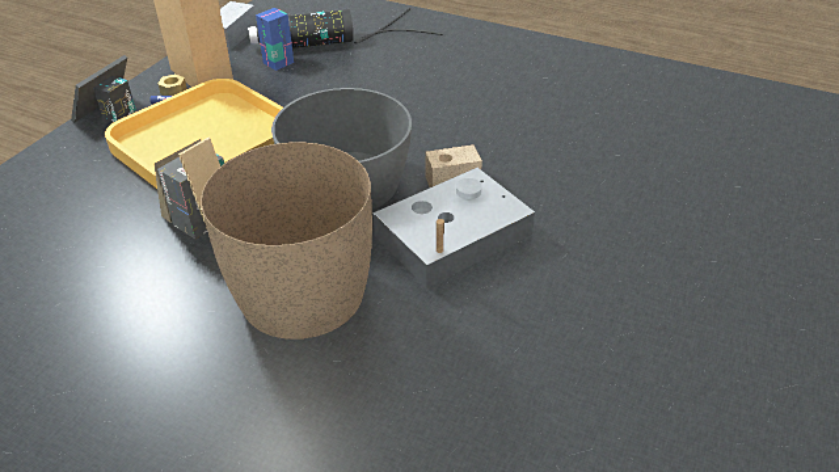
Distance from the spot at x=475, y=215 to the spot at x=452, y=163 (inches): 4 inches
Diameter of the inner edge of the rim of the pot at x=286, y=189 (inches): 7 inches
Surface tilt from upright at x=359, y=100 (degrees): 6 deg
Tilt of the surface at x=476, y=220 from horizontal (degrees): 0 deg
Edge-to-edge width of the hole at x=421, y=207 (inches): 1 inch
